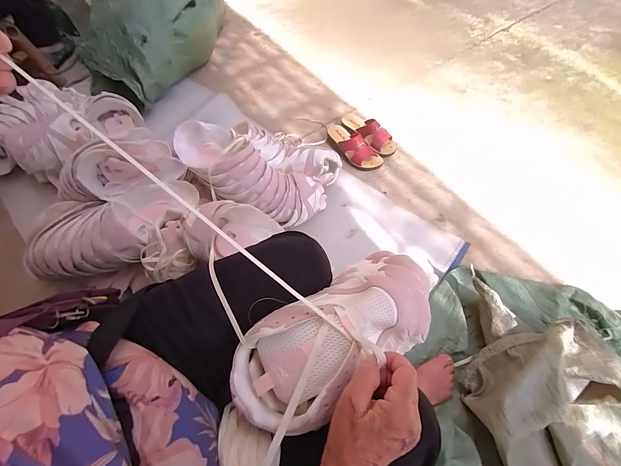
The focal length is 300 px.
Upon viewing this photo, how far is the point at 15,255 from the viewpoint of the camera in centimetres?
93.3

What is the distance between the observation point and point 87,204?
70.9 cm

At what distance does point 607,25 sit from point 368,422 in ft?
7.08

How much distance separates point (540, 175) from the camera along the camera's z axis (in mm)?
1125

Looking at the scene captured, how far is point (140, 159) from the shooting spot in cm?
69.6

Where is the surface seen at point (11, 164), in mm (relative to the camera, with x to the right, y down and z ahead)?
(-952, -218, 965)

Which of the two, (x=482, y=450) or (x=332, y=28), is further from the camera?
(x=332, y=28)

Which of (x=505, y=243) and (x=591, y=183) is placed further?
(x=591, y=183)

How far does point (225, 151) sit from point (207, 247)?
33.1cm

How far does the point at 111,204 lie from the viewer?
689 millimetres

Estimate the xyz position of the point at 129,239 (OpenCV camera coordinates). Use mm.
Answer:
(-388, 14, 650)

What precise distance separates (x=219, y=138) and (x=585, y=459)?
3.517 ft

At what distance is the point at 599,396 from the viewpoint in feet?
2.00

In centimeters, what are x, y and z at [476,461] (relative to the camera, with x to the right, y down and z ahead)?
(32.3, 44.5, 59.0)

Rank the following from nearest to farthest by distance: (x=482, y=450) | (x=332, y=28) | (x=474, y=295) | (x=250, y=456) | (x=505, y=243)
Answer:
(x=250, y=456)
(x=482, y=450)
(x=474, y=295)
(x=505, y=243)
(x=332, y=28)

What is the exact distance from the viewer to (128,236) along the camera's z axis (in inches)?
25.63

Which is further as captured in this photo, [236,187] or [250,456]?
[236,187]

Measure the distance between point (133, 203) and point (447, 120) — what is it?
1178 mm

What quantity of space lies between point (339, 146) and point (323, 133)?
0.12 meters

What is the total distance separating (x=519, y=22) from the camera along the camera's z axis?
1.48 m

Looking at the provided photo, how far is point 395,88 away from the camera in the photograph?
1.23 metres

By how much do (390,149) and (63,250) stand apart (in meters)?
0.95

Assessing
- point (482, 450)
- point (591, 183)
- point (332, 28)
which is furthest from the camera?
point (332, 28)
